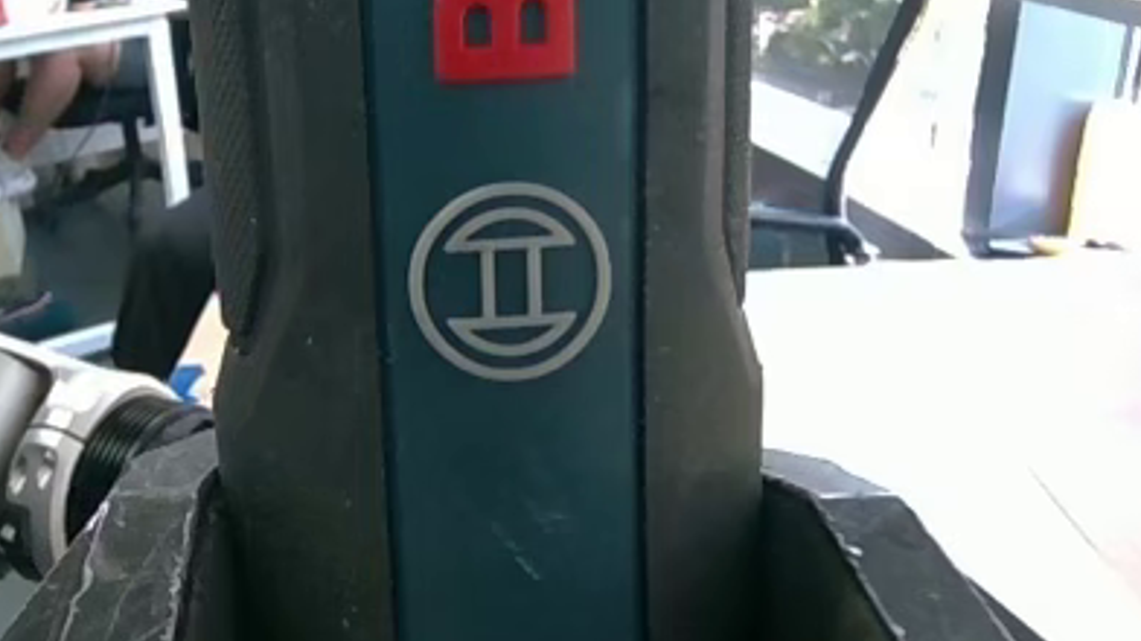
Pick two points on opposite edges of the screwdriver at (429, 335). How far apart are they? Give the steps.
True size ≈ 3.3 cm
Endpoints: (230, 337), (746, 333)
Apparent size = √((746 − 230)² + (337 − 333)²) = 516 px
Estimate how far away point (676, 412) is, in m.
0.071
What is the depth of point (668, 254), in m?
0.068
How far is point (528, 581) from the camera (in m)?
0.072
